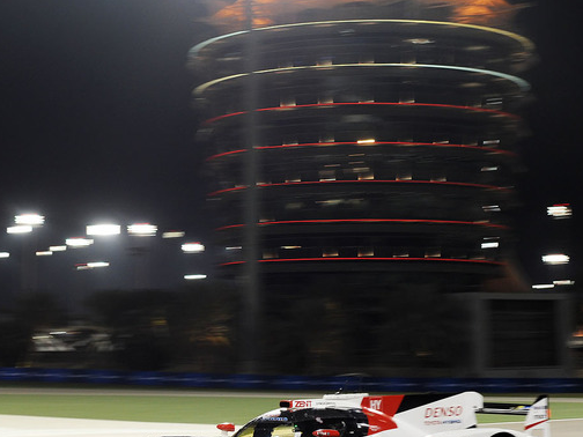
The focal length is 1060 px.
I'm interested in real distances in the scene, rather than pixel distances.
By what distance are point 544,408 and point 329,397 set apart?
254cm

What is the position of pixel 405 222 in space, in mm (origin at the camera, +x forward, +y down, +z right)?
(74092, 287, 7867)

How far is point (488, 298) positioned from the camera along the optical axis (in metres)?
57.2

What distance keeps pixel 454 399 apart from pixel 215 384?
29.6 meters

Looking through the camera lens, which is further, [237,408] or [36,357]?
[36,357]

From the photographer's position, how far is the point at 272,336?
2260 inches

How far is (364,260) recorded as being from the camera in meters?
73.8

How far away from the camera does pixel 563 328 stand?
190 ft

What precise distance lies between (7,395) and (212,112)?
45279mm

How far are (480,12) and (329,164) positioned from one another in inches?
644

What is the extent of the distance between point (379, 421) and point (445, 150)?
214ft

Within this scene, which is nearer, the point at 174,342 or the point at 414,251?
the point at 174,342

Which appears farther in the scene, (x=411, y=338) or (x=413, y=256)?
(x=413, y=256)

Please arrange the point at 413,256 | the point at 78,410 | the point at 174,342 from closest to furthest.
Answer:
the point at 78,410 → the point at 174,342 → the point at 413,256

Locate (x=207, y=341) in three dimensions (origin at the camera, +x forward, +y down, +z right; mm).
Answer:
(58044, 6773, -4604)

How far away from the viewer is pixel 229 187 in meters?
77.9

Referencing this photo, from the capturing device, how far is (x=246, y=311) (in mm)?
34704

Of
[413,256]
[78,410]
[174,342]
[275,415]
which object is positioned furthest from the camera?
[413,256]

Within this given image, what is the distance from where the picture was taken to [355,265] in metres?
73.9

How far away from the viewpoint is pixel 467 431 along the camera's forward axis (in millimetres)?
11678

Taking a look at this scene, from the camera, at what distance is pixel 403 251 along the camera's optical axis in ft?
245

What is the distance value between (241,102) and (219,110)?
105 inches

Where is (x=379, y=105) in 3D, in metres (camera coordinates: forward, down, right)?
(74.71, -7.86, 6.15)
